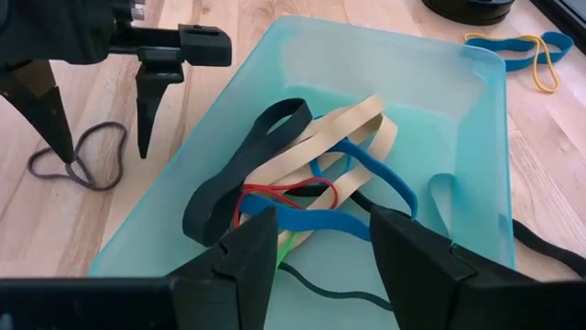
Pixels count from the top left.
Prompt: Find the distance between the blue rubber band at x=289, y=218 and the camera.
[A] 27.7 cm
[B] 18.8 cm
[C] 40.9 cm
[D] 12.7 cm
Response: [B] 18.8 cm

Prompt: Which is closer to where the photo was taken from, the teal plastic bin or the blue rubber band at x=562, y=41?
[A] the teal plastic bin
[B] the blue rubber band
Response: [A] the teal plastic bin

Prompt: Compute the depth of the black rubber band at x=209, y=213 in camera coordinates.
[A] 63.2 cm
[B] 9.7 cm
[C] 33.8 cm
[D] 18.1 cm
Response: [D] 18.1 cm

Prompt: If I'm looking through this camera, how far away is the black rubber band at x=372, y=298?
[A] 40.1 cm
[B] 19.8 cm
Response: [B] 19.8 cm

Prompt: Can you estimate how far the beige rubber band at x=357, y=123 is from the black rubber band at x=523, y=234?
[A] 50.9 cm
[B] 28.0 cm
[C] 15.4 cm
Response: [C] 15.4 cm

